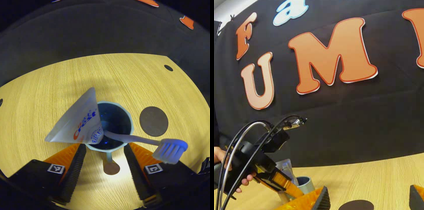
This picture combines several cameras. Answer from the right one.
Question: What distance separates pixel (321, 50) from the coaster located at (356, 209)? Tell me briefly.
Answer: Straight-line distance, pixel (321, 50) to the coaster located at (356, 209): 66.0 cm.

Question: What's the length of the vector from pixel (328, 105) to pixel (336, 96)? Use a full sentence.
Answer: A string stretched from pixel (328, 105) to pixel (336, 96) would measure 5.1 cm.

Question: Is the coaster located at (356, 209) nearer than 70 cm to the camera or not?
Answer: Yes.

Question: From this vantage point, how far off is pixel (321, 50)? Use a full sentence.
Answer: From the look of it, pixel (321, 50) is 66.6 cm from the camera.

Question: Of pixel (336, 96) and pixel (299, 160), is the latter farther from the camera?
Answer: Yes.

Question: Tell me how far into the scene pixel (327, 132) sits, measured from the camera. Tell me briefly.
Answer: Pixel (327, 132) is at a depth of 68.7 cm.

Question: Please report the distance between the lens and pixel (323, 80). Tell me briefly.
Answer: Measured from the camera, pixel (323, 80) is 67.0 cm away.

